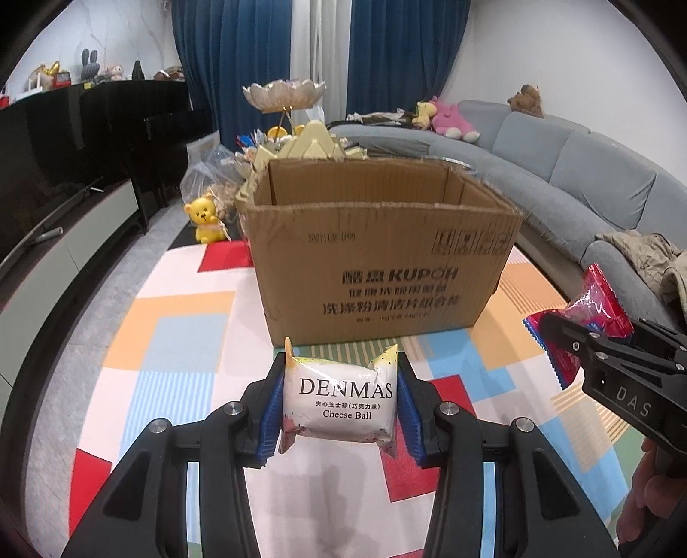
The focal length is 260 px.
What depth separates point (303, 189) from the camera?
293mm

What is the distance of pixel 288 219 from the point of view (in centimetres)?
16.8

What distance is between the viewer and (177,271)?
14.22 inches

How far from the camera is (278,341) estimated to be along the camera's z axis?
0.826ft

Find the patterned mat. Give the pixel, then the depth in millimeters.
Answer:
(180, 343), 258 millimeters

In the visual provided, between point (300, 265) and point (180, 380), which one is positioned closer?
point (300, 265)

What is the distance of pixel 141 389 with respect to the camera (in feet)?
0.675

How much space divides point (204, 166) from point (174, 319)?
1.057 ft

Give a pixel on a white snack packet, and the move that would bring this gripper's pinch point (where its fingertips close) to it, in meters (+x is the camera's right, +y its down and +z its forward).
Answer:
(338, 404), offset (0.000, 0.005, -0.042)

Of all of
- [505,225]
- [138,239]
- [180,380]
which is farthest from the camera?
[138,239]

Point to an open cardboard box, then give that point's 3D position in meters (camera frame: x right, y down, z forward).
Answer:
[386, 257], at (0.035, -0.026, 0.198)

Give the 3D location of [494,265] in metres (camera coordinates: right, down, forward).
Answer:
(0.145, -0.025, 0.218)

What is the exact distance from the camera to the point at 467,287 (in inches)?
9.24

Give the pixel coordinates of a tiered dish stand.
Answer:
(283, 97)

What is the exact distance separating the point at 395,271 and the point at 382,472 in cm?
16.3

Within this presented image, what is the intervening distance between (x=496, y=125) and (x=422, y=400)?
2446 millimetres

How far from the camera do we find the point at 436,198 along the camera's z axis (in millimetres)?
320

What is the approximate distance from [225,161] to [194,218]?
20.6 centimetres

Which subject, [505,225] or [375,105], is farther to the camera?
[375,105]

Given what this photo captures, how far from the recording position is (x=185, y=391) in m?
0.214

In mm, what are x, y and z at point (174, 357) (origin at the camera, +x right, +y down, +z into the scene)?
(-181, 72, 242)
